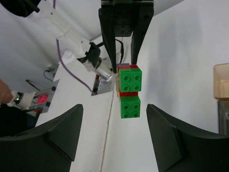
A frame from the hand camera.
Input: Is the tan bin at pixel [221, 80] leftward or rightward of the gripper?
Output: Right.
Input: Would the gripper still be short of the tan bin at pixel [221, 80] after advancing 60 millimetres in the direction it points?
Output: Yes.
